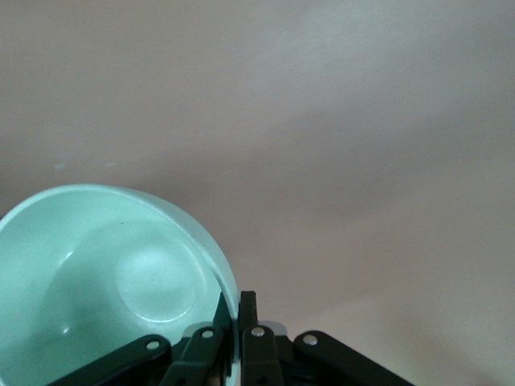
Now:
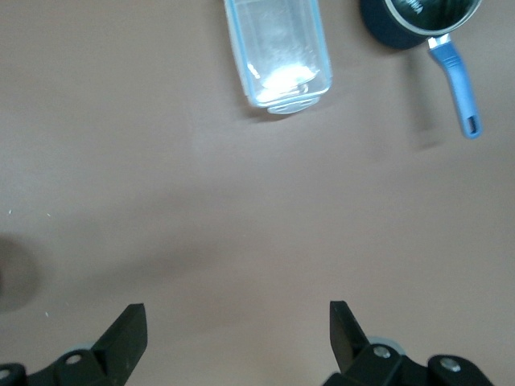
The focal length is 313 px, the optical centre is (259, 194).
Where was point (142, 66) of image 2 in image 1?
out of view
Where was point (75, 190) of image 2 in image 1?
[135, 125]
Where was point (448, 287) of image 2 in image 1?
out of view
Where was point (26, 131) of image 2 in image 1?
[51, 39]
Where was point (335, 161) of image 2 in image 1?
out of view
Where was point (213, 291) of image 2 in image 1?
[347, 254]
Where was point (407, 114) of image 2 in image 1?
out of view
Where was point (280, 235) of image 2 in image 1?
[446, 162]
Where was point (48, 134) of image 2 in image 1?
[83, 40]
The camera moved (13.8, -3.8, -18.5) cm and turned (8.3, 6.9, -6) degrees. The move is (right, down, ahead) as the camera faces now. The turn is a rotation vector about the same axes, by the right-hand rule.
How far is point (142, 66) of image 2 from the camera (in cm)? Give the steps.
In image 1: out of view, so can't triangulate
Estimated depth ~ 50.8 cm
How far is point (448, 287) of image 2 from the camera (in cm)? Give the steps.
In image 1: out of view, so can't triangulate
Estimated depth ~ 64.0 cm
